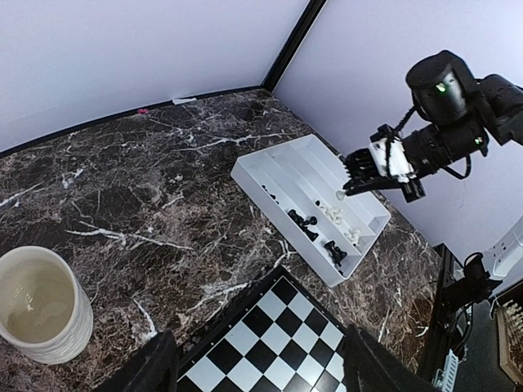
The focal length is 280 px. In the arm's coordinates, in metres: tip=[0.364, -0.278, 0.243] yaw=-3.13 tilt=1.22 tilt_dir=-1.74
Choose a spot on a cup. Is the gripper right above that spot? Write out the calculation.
Cup: at (46, 310)
Spot straight below the gripper: (168, 384)
Gap right in the picture ≈ -0.146 m
Gap up in the picture ≈ 0.044 m
Picture right, in the arm's axes = (cos(yaw), sin(yaw)) = (cos(-3.13), sin(-3.13)) = (-1.000, -0.012)
Picture up, in the arm's axes = (-sin(yaw), cos(yaw)) = (0.012, -1.000)
Move = gap right × picture right + gap up × picture up = -0.146 × (-1.000, -0.012) + 0.044 × (0.012, -1.000) = (0.147, -0.042) m
Target = tip + move = (0.364, -0.278) + (0.147, -0.042) = (0.511, -0.320) m
Distance to move = √(0.147² + (-0.042)²) = 0.153 m
Lined up (within 0.02 m)? 0.153 ≥ 0.02, so no
